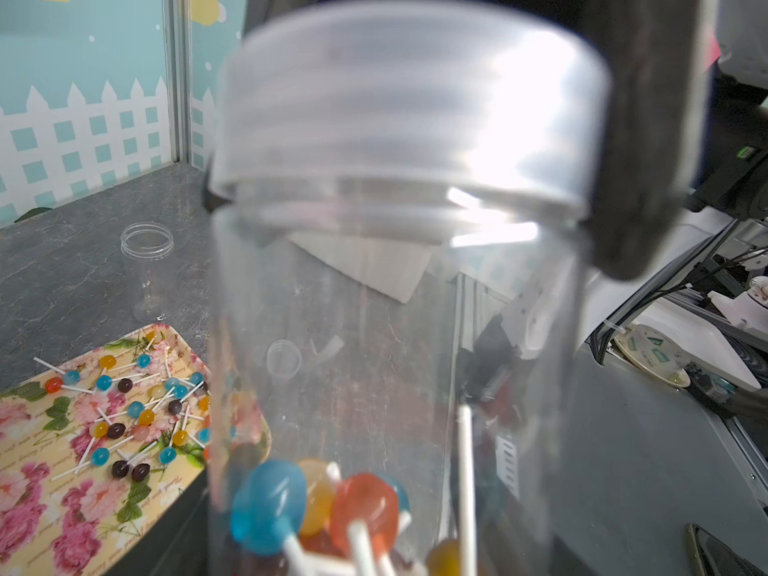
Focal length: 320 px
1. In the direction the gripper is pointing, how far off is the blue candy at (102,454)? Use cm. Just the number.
11.5
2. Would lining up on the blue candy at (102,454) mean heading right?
no
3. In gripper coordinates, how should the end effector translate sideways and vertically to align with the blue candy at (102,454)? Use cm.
left 20.5, then down 15.5
